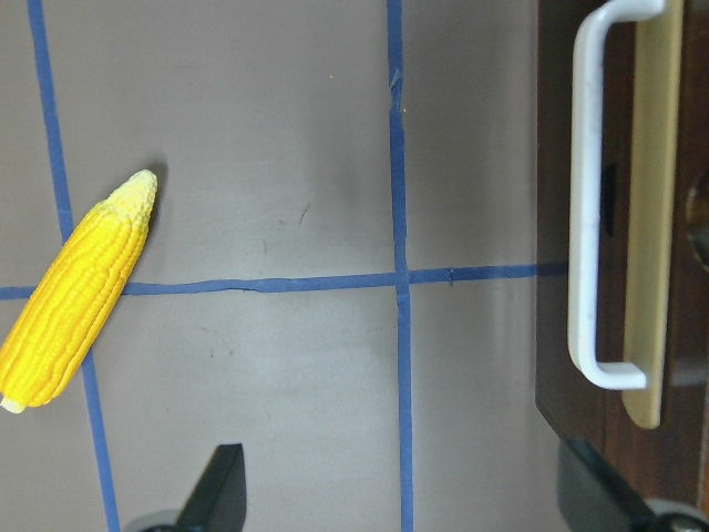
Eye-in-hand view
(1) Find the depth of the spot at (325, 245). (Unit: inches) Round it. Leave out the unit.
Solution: 15
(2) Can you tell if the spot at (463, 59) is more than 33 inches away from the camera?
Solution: No.
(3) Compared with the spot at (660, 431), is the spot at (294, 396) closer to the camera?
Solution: No.
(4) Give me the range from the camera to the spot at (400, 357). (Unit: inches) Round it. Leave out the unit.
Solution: 16
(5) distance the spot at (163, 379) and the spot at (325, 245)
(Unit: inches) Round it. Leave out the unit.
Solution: 7
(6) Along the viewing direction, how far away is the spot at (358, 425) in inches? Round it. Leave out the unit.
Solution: 16
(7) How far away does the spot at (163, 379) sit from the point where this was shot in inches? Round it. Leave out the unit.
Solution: 16
